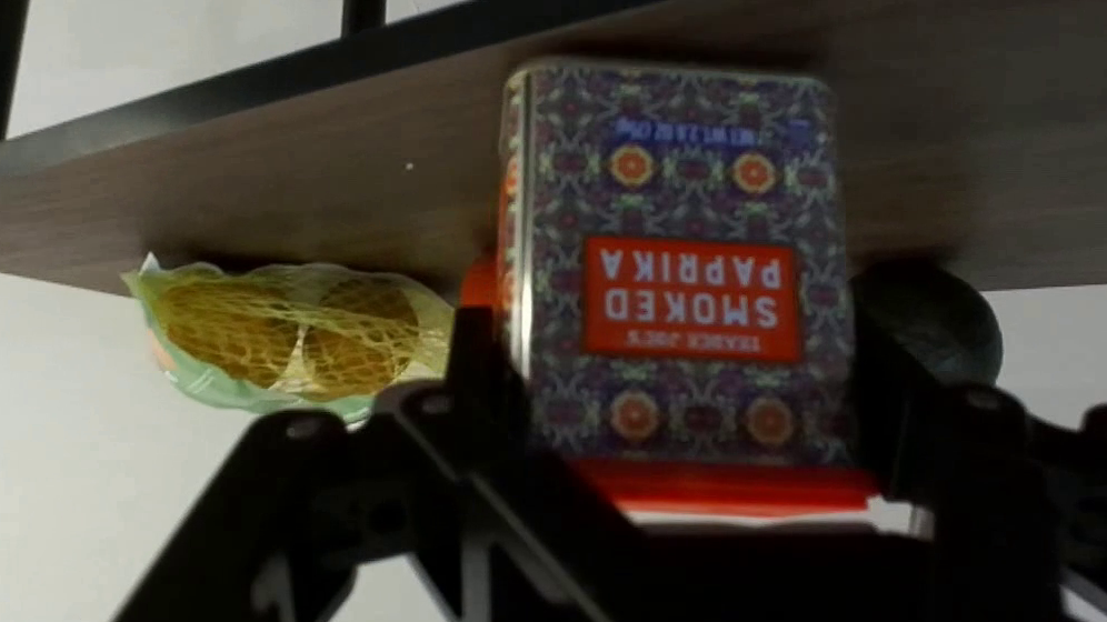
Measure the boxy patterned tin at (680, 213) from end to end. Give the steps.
Physical size ≈ 6.8 cm
Opposite edges: (672, 460), (685, 68)
Size in the image = √((685 - 672)² + (460 - 68)²) = 392 px
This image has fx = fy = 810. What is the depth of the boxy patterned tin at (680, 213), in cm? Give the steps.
Depth = focal length · physical size / size in the image = 810 · 6.8 / 392 = 14.1 cm
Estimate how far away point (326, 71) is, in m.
0.173
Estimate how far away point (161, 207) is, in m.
0.257
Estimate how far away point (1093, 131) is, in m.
0.188
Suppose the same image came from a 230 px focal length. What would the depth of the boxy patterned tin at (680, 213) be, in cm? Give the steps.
Depth = focal length · physical size / size in the image = 230 · 6.8 / 392 = 4.0 cm
